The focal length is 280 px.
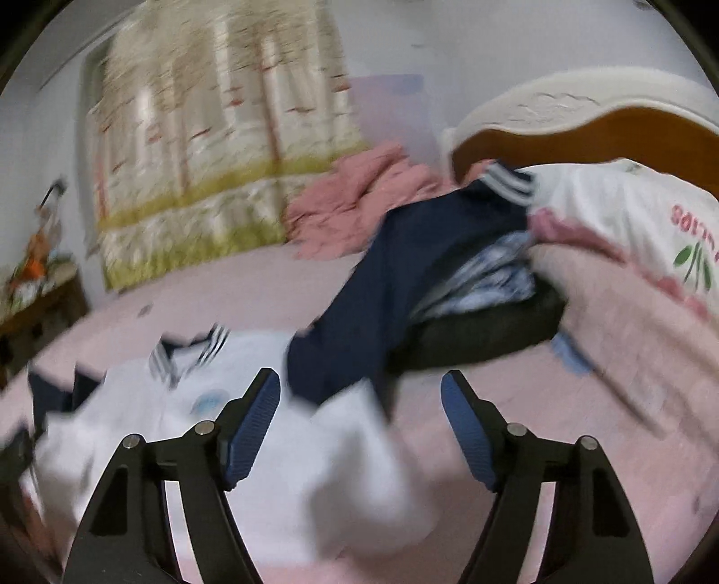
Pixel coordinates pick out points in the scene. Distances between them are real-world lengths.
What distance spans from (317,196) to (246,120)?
535 mm

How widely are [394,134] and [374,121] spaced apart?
0.400ft

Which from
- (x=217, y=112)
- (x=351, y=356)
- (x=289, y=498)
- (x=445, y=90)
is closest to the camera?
(x=289, y=498)

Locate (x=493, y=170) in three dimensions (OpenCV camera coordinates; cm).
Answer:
(20.5, -19.6, 34.7)

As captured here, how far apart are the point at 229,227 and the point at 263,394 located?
1.327 meters

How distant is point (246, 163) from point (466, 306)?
1160 millimetres

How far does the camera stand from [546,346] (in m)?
0.296

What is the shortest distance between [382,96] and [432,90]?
0.293 m

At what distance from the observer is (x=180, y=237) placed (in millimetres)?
1185

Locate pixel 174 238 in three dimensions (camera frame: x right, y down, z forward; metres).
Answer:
(-0.951, -0.317, 1.174)

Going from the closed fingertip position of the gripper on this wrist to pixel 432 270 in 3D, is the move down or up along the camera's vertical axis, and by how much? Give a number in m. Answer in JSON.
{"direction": "up", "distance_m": 0.068}

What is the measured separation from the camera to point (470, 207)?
1.186ft

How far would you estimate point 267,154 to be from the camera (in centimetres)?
108.8

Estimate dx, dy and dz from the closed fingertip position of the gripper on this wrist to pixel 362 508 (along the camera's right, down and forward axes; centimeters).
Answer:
(0.3, 12.8, 4.1)

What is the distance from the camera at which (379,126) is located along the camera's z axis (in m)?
1.172

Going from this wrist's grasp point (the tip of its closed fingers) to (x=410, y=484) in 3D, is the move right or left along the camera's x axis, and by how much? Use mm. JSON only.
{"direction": "right", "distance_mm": 41}

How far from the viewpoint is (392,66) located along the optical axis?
1.060m

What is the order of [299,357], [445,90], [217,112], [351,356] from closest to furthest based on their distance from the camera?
[351,356] < [299,357] < [217,112] < [445,90]

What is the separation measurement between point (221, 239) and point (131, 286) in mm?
610

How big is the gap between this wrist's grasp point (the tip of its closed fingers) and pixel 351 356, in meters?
0.147

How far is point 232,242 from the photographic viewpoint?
124.7cm

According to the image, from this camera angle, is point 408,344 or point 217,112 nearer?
point 408,344

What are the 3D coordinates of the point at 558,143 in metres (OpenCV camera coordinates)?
(0.572, -0.445, 0.536)

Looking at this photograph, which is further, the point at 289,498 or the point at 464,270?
the point at 464,270

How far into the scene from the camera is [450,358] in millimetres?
301

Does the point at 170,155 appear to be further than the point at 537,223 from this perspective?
Yes

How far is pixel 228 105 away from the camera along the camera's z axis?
92.5cm
